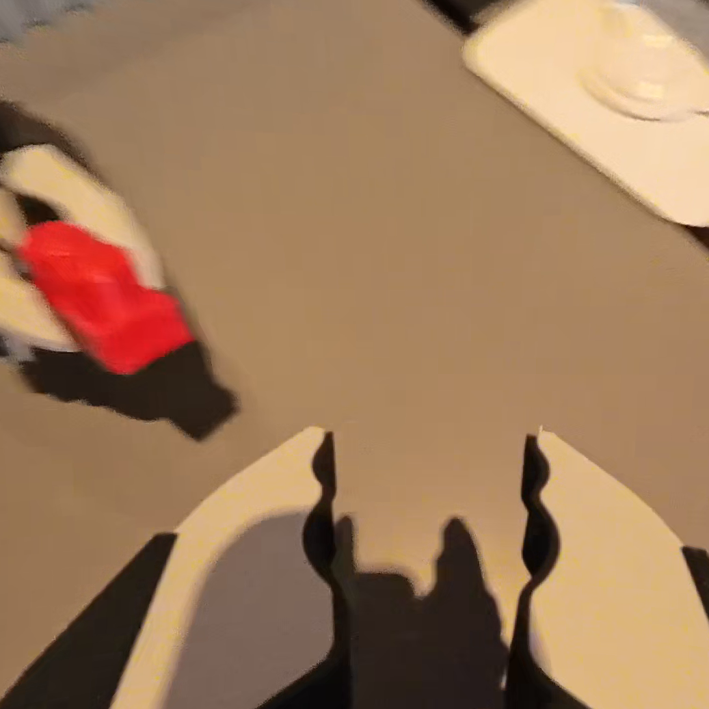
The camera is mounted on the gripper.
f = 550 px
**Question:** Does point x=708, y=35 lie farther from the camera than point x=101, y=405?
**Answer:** Yes

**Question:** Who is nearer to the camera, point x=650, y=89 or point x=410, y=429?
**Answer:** Point x=410, y=429

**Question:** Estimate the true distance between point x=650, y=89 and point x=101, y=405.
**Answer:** 41.6 centimetres

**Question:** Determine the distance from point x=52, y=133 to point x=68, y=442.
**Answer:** 15.8 centimetres

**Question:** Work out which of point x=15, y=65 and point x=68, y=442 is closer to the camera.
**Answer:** Point x=68, y=442

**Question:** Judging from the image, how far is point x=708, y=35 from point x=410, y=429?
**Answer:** 37.3 centimetres

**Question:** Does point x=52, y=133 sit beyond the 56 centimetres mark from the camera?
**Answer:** No

